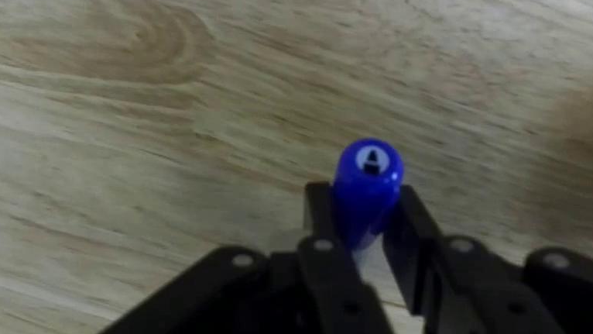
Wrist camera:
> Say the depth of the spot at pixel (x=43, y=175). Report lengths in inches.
9.1
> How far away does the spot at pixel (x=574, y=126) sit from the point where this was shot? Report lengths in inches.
9.3
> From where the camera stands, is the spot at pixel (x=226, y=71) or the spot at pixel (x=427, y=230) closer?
spot at pixel (x=427, y=230)
